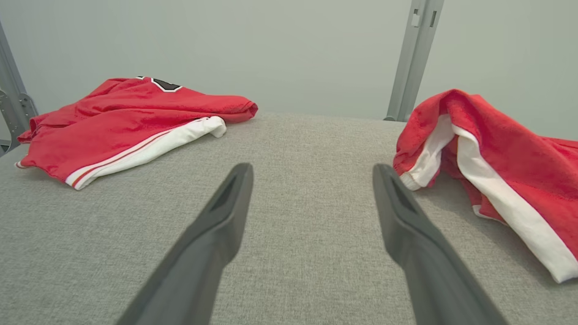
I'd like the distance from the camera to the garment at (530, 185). 0.228m
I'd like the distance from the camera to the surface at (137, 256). 0.229m
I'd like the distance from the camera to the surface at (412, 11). 0.652m
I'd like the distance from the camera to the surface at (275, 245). 0.238m
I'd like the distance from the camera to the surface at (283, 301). 0.202m
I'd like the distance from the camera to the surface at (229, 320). 0.192m
